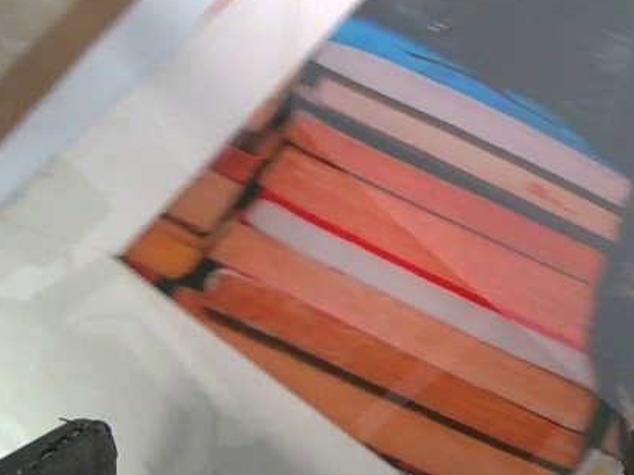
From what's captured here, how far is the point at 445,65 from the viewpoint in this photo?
0.490 ft

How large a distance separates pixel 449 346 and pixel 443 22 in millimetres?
84

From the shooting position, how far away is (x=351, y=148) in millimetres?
140

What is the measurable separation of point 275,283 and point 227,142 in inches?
1.39

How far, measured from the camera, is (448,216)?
0.440 ft

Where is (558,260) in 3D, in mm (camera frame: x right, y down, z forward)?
(54, 5, 131)

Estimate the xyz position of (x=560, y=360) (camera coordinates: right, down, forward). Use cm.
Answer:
(5.1, 2.6, 12.3)

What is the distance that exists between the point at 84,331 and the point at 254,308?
33 mm

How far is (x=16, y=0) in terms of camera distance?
15.4 centimetres

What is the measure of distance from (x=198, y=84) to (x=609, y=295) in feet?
0.34

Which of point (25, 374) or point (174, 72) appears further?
point (174, 72)

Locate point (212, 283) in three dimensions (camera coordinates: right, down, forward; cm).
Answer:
(-2.1, 0.9, 12.8)

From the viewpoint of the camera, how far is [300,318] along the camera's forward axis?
0.12 meters

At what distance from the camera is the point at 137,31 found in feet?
0.49

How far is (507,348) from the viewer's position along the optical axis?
0.12 m

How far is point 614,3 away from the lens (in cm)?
15.9

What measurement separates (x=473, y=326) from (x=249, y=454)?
5.1cm

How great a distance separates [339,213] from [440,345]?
0.04m

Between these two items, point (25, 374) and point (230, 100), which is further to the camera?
point (230, 100)

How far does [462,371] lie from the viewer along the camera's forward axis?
0.399ft

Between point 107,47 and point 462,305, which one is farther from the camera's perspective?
point 107,47
